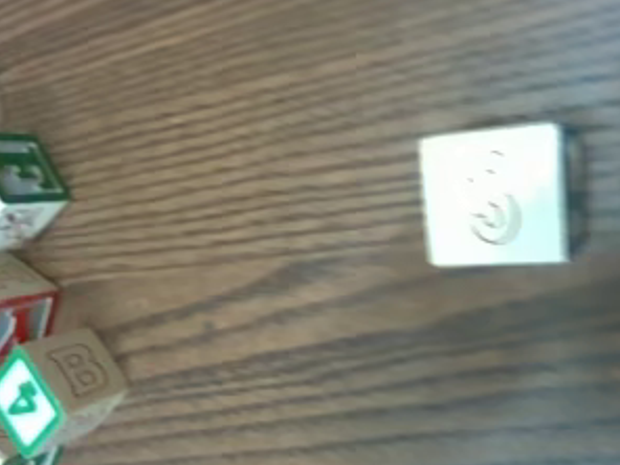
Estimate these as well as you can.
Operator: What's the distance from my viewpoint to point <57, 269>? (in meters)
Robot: 0.258
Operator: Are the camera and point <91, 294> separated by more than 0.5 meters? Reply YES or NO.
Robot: NO.
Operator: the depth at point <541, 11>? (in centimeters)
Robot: 16.2
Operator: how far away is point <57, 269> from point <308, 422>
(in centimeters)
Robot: 11.5
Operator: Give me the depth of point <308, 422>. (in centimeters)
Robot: 20.8
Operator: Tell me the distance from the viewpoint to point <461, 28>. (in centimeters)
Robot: 17.3
